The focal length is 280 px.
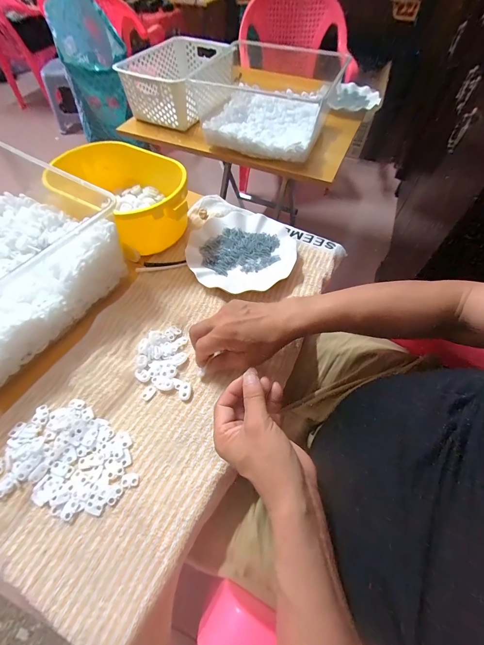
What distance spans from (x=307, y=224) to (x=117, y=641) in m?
1.505

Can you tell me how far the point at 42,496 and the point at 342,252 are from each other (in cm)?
54.6

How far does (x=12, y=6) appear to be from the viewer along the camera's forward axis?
1.461 m

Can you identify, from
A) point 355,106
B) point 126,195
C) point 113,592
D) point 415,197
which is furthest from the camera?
point 415,197

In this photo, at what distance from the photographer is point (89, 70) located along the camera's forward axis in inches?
39.71

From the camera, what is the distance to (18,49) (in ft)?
5.460

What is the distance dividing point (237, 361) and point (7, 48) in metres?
2.511

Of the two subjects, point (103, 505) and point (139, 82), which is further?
point (139, 82)

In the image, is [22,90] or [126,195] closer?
[126,195]

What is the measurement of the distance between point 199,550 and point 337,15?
180.4cm

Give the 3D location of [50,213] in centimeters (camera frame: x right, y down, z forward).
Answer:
(-30.2, -17.3, 44.2)

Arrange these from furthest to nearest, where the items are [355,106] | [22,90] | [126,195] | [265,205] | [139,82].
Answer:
[22,90] > [265,205] > [355,106] > [139,82] > [126,195]

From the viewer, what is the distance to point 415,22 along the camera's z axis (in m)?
1.335

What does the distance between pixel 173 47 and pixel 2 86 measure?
1842mm

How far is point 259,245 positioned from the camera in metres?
0.497

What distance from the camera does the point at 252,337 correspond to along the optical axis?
1.056 feet

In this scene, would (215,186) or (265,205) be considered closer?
(265,205)

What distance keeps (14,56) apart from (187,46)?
167.8 centimetres

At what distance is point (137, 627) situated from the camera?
0.252 meters

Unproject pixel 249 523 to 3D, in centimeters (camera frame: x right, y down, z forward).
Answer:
(0.9, 23.6, 32.9)

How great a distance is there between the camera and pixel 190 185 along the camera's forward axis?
189.5cm

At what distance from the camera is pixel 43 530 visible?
0.952ft

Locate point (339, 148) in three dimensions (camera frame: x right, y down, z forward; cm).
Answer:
(27.0, -48.1, 77.4)
